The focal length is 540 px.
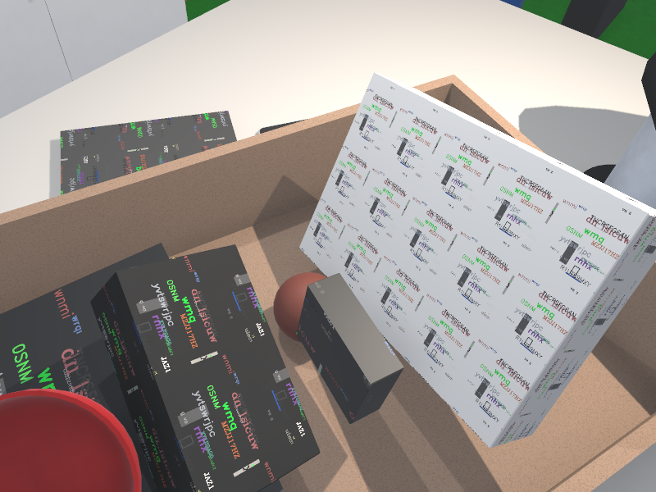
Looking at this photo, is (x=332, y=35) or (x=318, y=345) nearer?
(x=318, y=345)

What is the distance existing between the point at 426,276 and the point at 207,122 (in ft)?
1.310

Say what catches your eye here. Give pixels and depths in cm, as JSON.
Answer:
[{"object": "box", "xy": [202, 375], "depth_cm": 35.0}]

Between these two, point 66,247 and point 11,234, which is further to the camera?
point 66,247

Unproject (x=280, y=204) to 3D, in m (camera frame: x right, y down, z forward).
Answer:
(-0.054, -0.047, 0.608)

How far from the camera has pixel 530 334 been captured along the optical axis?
0.354m

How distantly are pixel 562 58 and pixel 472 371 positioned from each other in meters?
0.698

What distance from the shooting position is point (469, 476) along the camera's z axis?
457 millimetres

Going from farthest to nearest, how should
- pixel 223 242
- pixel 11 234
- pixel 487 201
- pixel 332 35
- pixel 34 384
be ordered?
pixel 332 35 → pixel 223 242 → pixel 11 234 → pixel 34 384 → pixel 487 201

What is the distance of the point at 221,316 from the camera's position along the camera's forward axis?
375mm

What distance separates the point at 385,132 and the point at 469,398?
0.228m

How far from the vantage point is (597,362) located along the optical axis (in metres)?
0.535

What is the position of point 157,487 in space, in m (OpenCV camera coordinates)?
(-0.114, 0.162, 0.362)

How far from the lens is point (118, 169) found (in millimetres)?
629

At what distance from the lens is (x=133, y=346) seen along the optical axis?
0.346 metres

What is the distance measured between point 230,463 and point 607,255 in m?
0.262

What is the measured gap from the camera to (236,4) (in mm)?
914

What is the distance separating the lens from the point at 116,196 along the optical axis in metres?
0.479
